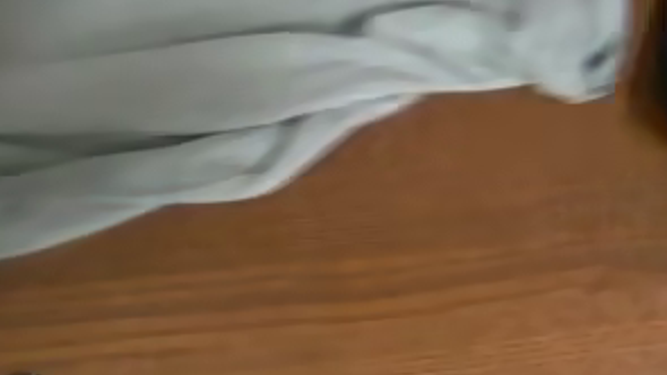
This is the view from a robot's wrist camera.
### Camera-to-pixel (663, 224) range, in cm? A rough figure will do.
The camera is 32 cm from pixel (663, 224).

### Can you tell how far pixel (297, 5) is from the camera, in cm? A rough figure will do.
The depth is 38 cm.

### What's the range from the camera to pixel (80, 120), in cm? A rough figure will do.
39 cm from the camera.

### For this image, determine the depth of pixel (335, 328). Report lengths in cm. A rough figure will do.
Approximately 34 cm.

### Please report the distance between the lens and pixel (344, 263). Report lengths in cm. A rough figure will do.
That's 34 cm.

